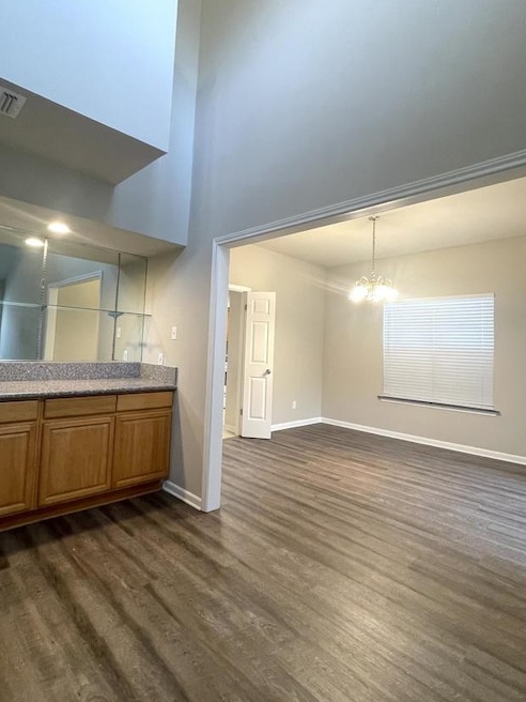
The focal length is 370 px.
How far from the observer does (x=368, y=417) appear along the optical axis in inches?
239

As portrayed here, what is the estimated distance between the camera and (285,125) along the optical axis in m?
2.50

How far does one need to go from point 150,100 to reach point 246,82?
1049mm

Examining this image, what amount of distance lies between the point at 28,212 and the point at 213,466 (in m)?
2.40

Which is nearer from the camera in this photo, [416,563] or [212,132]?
[416,563]

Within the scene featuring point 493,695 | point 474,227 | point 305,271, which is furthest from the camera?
point 305,271

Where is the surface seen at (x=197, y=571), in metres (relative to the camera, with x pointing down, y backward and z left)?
(1.26, -2.18, 0.39)

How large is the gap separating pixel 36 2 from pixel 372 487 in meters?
4.25

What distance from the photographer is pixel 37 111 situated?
185cm

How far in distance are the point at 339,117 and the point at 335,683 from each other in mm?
2824

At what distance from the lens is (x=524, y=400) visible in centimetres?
477

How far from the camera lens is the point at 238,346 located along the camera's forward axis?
18.3 ft

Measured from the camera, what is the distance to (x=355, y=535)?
9.01 feet

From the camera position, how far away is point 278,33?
263cm

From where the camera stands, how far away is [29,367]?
2955 mm

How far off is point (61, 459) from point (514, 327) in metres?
5.19

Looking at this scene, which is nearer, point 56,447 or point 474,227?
point 56,447

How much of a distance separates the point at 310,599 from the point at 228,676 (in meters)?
0.63

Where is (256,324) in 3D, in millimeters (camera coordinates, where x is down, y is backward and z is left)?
(-408, -5383, 121)

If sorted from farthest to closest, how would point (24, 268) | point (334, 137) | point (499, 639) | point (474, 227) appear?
1. point (474, 227)
2. point (24, 268)
3. point (334, 137)
4. point (499, 639)

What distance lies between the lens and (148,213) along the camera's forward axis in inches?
115

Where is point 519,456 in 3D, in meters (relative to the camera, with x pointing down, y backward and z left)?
(1.24, -4.81, -3.07)

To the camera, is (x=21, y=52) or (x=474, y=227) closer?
(x=21, y=52)
